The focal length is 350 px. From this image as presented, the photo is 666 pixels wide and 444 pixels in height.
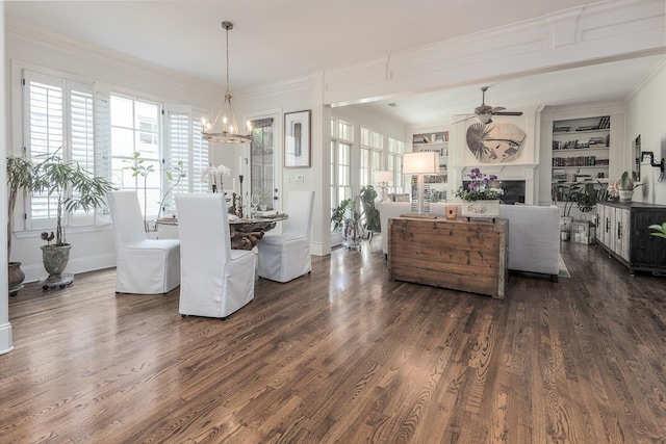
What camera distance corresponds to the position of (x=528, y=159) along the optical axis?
7.54 metres

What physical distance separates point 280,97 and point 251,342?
14.1 ft

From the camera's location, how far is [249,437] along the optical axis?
1.42 m

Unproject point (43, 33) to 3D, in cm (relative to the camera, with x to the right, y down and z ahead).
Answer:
(-307, -199, 370)

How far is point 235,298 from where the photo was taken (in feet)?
9.30

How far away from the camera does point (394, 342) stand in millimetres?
2309

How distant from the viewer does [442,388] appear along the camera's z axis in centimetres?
178

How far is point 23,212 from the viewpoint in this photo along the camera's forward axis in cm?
364

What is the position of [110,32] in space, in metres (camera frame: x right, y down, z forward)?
(-2.38, -2.03, 3.75)

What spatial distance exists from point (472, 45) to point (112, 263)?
16.6 feet

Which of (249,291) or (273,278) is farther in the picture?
(273,278)

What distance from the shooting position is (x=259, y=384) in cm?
182

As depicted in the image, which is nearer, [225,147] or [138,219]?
[138,219]

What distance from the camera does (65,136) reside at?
12.8ft

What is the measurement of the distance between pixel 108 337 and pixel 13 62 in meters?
3.15

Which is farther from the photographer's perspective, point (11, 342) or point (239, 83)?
point (239, 83)

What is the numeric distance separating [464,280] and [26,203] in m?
4.54

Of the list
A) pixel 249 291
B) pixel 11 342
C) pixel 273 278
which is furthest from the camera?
pixel 273 278

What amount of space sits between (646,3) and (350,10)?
2595 mm

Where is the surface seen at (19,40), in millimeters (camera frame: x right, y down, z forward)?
(-3218, -1868, 3584)

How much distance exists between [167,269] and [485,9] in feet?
12.8

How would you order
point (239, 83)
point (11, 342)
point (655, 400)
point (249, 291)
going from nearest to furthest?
point (655, 400) → point (11, 342) → point (249, 291) → point (239, 83)

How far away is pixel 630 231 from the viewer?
4.13m
